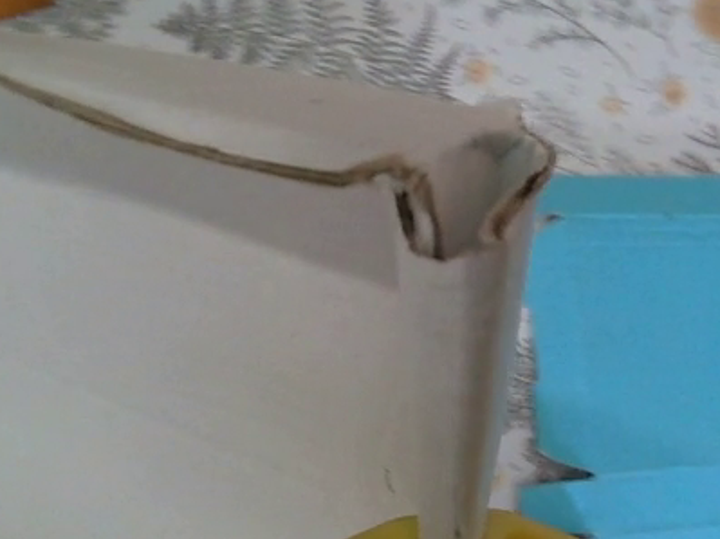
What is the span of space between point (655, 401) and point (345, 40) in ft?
0.810

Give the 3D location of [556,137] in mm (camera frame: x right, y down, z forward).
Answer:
(108, -73, 379)

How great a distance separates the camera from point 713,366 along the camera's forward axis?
336 mm

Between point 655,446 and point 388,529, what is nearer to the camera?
point 388,529

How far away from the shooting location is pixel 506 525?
83 mm

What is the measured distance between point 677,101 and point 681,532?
0.238m

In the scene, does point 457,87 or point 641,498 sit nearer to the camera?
point 641,498

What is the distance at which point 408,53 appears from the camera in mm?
385

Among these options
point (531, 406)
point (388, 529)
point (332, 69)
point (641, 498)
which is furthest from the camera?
point (332, 69)

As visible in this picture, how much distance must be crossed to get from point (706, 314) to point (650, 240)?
48 millimetres

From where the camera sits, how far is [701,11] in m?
0.410

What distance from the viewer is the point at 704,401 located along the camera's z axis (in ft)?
1.082

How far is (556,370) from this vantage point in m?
0.335

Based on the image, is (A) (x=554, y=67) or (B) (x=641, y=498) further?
(A) (x=554, y=67)

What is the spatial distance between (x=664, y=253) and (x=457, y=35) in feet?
0.542

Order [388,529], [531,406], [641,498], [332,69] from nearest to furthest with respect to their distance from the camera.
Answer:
1. [388,529]
2. [641,498]
3. [531,406]
4. [332,69]

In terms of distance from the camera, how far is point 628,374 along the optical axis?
332mm

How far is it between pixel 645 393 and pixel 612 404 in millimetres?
18

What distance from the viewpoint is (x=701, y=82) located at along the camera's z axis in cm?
39.7

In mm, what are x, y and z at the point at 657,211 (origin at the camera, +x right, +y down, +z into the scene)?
(159, -31, 361)

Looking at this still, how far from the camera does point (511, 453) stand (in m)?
0.333

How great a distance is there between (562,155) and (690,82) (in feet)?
0.325

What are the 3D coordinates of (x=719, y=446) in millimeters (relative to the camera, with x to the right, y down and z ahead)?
(174, 86, 323)
